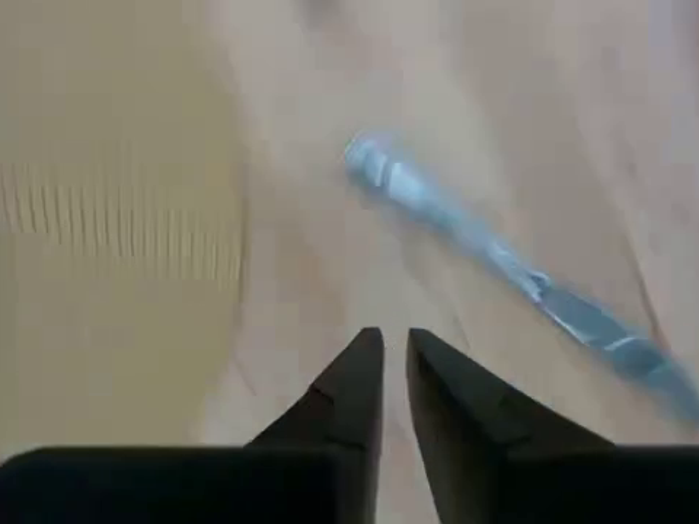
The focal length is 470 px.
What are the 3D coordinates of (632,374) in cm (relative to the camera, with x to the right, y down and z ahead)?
(13.9, 5.5, 23.1)

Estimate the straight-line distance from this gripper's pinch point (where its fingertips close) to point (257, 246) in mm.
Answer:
116

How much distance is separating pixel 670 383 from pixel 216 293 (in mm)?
225

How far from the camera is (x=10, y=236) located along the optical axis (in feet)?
0.655

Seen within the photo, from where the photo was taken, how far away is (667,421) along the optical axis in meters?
0.236

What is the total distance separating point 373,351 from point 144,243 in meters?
0.149

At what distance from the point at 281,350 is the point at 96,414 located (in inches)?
3.47

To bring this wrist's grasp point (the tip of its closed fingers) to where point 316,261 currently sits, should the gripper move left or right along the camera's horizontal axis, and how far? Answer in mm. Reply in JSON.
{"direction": "left", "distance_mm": 25}

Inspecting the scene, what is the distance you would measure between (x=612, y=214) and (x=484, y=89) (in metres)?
0.084

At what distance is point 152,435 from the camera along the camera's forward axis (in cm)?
21.6

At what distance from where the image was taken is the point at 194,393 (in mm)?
214

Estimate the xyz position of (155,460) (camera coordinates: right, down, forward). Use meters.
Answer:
(-0.014, 0.015, 0.034)

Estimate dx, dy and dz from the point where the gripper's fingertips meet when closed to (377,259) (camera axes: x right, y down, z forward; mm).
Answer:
(3, -20, 106)

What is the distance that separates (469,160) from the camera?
21.3cm

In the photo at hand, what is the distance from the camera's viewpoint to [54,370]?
208 mm

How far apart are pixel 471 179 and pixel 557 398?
114 mm

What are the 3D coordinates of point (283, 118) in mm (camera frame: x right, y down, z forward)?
(-29, -62, 205)

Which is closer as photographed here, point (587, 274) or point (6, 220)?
point (6, 220)

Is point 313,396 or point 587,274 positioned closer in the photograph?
point 313,396

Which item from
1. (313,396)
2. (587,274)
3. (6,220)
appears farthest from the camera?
(587,274)

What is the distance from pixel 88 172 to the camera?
0.654ft

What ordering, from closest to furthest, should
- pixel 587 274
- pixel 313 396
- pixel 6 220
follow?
1. pixel 313 396
2. pixel 6 220
3. pixel 587 274

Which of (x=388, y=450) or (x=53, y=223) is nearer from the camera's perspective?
(x=53, y=223)

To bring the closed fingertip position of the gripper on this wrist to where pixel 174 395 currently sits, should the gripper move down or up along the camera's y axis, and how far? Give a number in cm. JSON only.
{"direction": "down", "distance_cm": 4.1}

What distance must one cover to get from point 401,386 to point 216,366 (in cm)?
8.6

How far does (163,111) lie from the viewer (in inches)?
7.85

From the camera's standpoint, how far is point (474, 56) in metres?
0.208
